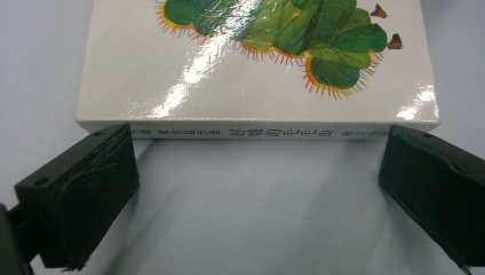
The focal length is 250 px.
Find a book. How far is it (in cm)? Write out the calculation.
Position in the image: (257, 75)
Opposite edges: (84, 69), (431, 69)
Span in the image = 431 − 84 = 347 px
Physical span ≈ 12.8 cm
Distance from the camera = focal length × physical span ÷ span in the image = 250 × 12.8 ÷ 347 = 9.2 cm
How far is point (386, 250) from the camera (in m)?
0.096
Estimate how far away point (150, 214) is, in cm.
9.9
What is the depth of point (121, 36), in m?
0.101
